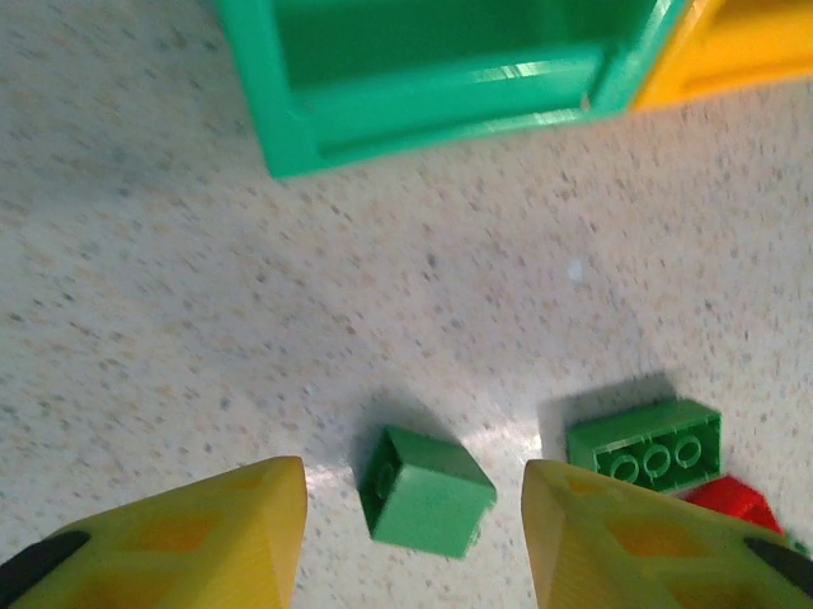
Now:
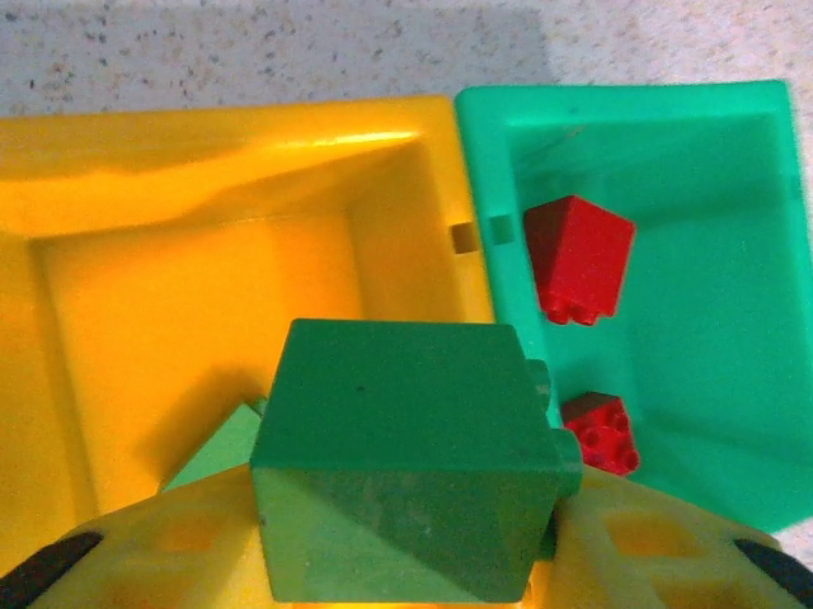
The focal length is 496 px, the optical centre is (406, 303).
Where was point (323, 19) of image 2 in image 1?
out of view
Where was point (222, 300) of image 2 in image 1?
out of view
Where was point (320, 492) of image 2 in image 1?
moved
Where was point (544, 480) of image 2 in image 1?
on the gripper
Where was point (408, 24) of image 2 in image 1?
out of view
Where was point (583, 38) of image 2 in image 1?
out of view
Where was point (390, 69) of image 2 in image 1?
out of view
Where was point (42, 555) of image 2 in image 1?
on the gripper
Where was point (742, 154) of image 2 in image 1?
out of view
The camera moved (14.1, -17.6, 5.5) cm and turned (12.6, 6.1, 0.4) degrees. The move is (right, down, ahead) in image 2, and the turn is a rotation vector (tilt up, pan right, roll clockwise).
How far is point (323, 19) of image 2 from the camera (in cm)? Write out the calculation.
Same point in image 1: out of view, so can't triangulate
Depth by eye ≈ 18.7 cm
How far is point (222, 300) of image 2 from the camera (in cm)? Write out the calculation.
Same point in image 1: out of view, so can't triangulate
Depth by eye ≈ 16.9 cm
